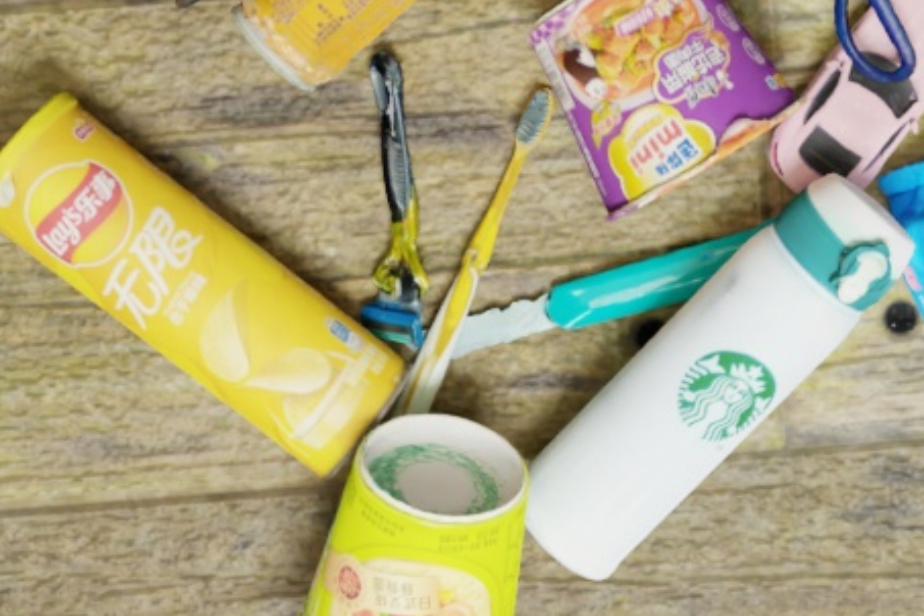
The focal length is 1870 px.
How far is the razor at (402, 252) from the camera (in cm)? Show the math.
Edge pixels: (398, 57), (387, 342)
Physical size parallel to the image plane ≈ 13.9 cm
Size in the image = √((398 - 387)² + (342 - 57)²) = 285 px
Depth = focal length × physical size / size in the image = 1870 × 13.9 / 285 = 91.2 cm
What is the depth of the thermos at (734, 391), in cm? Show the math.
Edge pixels: (877, 204), (544, 550)
Physical size parallel to the image plane ≈ 22.7 cm
Size in the image = √((877 - 544)² + (550 - 204)²) = 480 px
Depth = focal length × physical size / size in the image = 1870 × 22.7 / 480 = 88.4 cm
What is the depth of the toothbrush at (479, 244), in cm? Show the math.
Edge pixels: (548, 89), (408, 415)
Physical size parallel to the image plane ≈ 17.3 cm
Size in the image = √((548 - 408)² + (415 - 89)²) = 355 px
Depth = focal length × physical size / size in the image = 1870 × 17.3 / 355 = 91.1 cm
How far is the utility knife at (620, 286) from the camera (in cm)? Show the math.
Edge pixels: (456, 340), (723, 263)
Physical size parallel to the image plane ≈ 13.7 cm
Size in the image = √((723 - 456)² + (340 - 263)²) = 278 px
Depth = focal length × physical size / size in the image = 1870 × 13.7 / 278 = 92.2 cm
